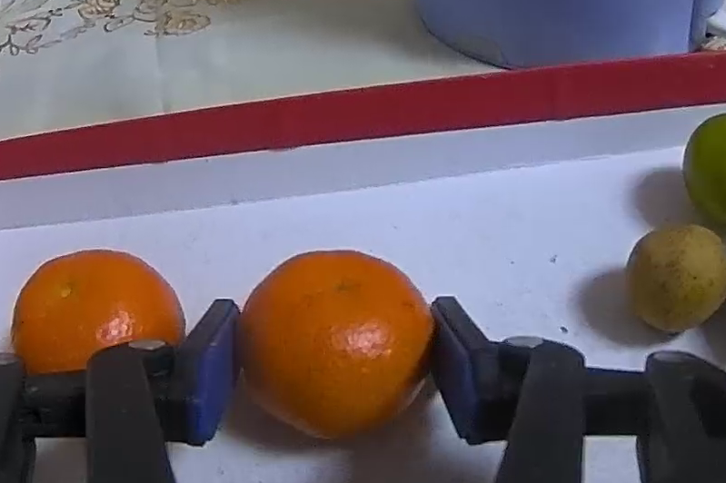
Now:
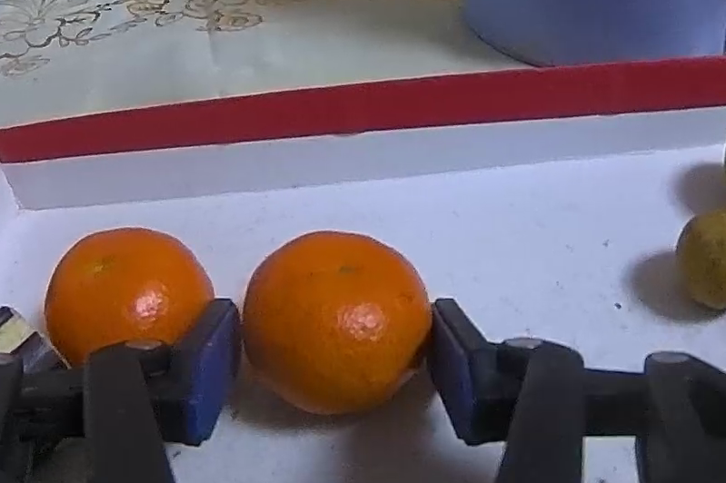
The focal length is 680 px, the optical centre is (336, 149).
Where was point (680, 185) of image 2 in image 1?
[635, 194]
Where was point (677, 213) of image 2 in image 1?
[631, 225]
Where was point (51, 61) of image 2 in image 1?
[1, 71]
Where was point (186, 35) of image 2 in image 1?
[134, 40]
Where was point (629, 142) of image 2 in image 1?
[583, 147]
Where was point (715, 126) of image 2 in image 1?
[676, 128]
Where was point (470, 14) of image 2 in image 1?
[423, 9]
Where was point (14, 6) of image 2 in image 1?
out of view
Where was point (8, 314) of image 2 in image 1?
out of view
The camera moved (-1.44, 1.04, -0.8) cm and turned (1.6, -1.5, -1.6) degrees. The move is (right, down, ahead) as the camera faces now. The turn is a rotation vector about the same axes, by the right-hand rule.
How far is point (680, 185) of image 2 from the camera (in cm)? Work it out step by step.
Match in image 1: (635, 194)
Lens distortion: too large to triangulate
Depth ~ 20.9 cm
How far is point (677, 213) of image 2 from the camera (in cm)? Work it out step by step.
Match in image 1: (631, 225)
Lens distortion: too large to triangulate
Depth ~ 19.9 cm
